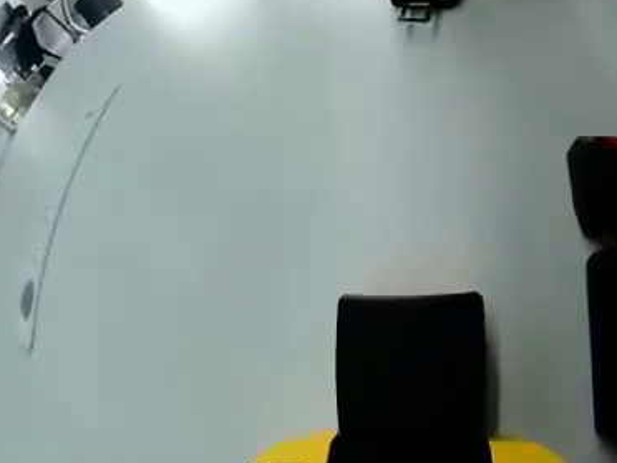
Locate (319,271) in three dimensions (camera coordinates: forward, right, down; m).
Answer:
(0.156, 0.005, 0.018)

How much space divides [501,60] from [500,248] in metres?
0.120

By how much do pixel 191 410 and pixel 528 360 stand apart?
0.517 ft

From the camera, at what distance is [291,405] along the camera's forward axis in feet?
0.452

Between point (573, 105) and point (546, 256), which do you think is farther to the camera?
point (573, 105)

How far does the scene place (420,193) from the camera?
5.99 inches

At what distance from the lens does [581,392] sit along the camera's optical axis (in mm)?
95

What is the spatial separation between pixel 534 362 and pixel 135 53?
472mm

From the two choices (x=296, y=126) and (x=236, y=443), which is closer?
(x=236, y=443)

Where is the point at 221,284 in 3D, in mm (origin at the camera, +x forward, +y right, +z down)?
(173, -45, 25)

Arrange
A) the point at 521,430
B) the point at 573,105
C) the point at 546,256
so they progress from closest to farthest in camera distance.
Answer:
the point at 521,430 < the point at 546,256 < the point at 573,105

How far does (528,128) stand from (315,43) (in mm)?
153

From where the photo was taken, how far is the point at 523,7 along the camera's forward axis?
181 mm

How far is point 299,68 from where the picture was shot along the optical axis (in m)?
0.216

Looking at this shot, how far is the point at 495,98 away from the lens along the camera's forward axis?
0.158 metres

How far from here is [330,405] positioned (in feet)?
0.432

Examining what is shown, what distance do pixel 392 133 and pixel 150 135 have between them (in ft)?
0.620

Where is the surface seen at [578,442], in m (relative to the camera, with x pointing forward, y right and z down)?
(0.088, 0.099, 0.082)

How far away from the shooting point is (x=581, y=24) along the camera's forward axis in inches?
6.32

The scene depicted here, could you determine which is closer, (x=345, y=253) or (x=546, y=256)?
(x=546, y=256)

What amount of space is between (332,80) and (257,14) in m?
0.143

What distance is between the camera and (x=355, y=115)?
0.601ft

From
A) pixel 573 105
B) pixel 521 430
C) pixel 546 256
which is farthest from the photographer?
pixel 573 105
